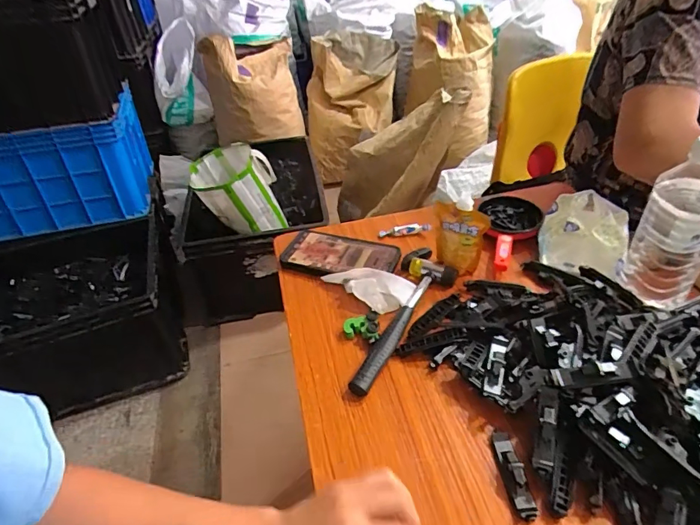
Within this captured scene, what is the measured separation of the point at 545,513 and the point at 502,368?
130 millimetres

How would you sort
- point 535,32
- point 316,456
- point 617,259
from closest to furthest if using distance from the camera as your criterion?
1. point 316,456
2. point 617,259
3. point 535,32

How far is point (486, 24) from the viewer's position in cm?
187.5

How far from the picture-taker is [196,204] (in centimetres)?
133.1

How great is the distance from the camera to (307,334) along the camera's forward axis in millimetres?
552

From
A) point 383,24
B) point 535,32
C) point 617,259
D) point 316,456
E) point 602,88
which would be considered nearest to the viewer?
point 316,456

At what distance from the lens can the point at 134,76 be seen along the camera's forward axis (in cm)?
194.7

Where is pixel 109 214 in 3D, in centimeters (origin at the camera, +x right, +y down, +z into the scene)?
(-76.7, -15.1, 144.6)

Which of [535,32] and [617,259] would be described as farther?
[535,32]

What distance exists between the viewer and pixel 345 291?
605 mm

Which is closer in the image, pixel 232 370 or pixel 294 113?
pixel 232 370

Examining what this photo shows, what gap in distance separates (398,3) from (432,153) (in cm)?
118.1

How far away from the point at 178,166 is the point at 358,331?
5.686 ft

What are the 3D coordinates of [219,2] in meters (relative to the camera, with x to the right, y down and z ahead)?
(-0.614, -1.220, 2.133)

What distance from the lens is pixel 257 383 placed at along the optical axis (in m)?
1.351

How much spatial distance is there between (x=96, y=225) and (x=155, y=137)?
764 mm

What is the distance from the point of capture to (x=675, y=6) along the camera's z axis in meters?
0.548

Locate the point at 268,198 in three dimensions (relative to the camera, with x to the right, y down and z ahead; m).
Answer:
(-0.238, -0.187, 1.333)

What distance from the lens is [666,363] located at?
41.8cm

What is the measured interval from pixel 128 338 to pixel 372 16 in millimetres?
1718

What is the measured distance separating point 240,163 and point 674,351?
1.185 metres

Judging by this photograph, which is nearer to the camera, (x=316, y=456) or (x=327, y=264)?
(x=316, y=456)

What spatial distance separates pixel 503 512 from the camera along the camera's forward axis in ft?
1.257
